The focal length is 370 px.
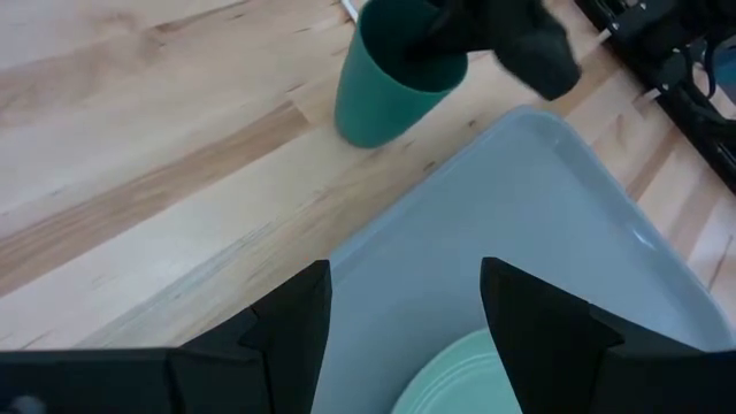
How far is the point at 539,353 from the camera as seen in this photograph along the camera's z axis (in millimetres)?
76

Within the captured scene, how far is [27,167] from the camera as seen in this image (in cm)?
22.6

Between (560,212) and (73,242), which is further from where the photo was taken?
(560,212)

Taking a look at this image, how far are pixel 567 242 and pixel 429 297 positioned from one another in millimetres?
171

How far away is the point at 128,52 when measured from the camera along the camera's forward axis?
271 millimetres

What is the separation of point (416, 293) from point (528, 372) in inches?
8.42

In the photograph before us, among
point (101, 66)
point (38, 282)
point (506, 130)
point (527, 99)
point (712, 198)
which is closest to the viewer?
point (38, 282)

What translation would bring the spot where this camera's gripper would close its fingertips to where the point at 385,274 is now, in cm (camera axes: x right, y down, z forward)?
(0.1, 3.0, 17.8)

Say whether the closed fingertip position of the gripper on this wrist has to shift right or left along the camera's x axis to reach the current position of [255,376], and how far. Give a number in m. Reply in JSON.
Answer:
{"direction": "left", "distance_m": 0.027}

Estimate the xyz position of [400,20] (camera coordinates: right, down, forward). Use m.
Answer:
(0.020, -0.129, 0.250)

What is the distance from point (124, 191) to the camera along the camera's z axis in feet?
0.794

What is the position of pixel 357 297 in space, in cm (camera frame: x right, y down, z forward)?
(-1.1, 6.4, 27.4)

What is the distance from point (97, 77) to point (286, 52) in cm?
14.2

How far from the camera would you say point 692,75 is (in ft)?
1.782

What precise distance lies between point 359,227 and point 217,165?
0.115m

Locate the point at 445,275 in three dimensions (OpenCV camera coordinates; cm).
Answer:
(6.1, 5.3, 30.7)

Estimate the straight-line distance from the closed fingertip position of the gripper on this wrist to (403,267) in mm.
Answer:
188

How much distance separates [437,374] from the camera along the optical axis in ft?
0.846

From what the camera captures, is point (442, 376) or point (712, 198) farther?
point (712, 198)

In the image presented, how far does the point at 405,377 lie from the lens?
26.8 centimetres

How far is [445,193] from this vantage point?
1.091ft

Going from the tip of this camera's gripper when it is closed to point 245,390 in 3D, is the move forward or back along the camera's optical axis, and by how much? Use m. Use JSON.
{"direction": "back", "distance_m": 0.058}

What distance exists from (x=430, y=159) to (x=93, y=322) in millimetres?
276

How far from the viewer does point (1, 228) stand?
21.3 centimetres

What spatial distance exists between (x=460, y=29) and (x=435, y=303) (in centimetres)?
19.6

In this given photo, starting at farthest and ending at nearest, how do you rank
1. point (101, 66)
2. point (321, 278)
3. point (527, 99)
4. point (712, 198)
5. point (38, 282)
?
1. point (712, 198)
2. point (527, 99)
3. point (101, 66)
4. point (38, 282)
5. point (321, 278)
